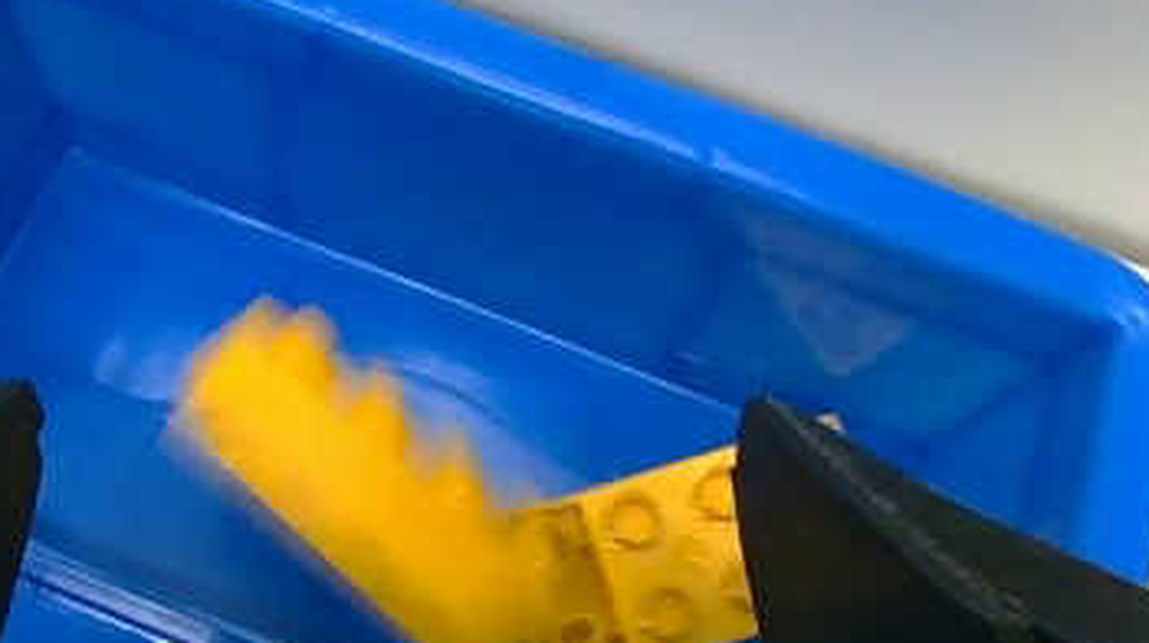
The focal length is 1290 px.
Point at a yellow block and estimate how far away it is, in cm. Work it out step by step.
Location: (405, 519)
Edges: (212, 338), (530, 627)
Span in pixels = √((530 − 212)² + (627 − 338)²) = 430 px
Real span ≈ 6.9 cm
Depth = focal length × real span ÷ span in pixels = 1290 × 6.9 ÷ 430 = 20.7 cm
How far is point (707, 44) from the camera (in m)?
0.27
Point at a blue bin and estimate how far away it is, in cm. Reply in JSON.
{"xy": [70, 116], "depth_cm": 25.0}
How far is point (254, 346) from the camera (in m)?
0.21
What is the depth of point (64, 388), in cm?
24.6
